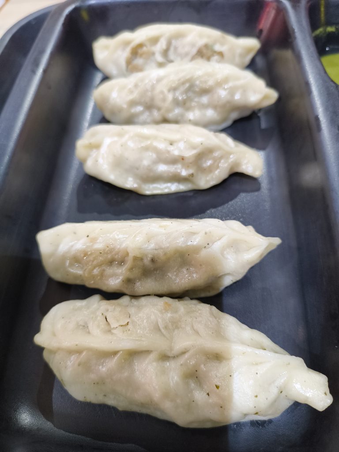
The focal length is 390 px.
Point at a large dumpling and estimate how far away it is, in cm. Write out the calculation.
Position in the image: (174, 360)
Edges: (36, 336), (328, 392)
Size in the image = sqrt((328 - 36)^2 + (392 - 336)^2) = 297 px
True size ≈ 9.3 cm
Distance from the camera = focal length * true size / size in the image = 390 * 9.3 / 297 = 12.2 cm
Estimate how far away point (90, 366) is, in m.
0.125
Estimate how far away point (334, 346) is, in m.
0.129
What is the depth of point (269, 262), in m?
0.161
